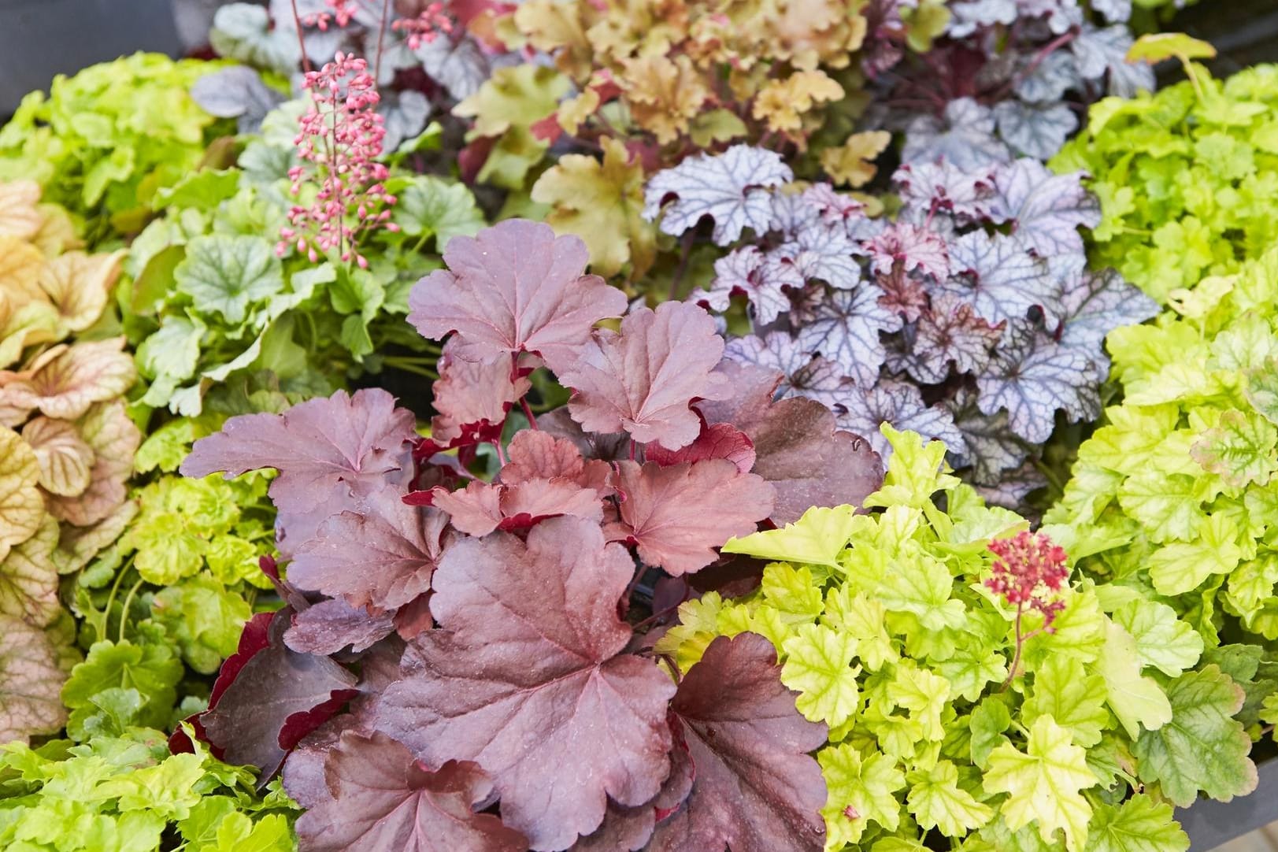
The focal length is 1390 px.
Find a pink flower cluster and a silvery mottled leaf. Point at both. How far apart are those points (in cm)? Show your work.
Pink flower cluster: pixel (339, 164), depth ≈ 75.4 cm
Silvery mottled leaf: pixel (718, 192), depth ≈ 80.7 cm
Offset in the image plane ≈ 20.5 cm
Depth offset = 80.7 − 75.4 = 5.3 cm
Total distance = √(offset in the image plane² + depth offset²) = √(20.5² + 5.3²) = 21.2 cm
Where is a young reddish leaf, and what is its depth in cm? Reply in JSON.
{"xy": [312, 446], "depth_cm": 64.6}
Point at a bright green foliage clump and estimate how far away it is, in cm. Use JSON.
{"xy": [269, 295], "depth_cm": 78.1}
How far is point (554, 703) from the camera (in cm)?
56.1
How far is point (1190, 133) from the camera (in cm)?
89.6
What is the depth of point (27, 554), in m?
0.741
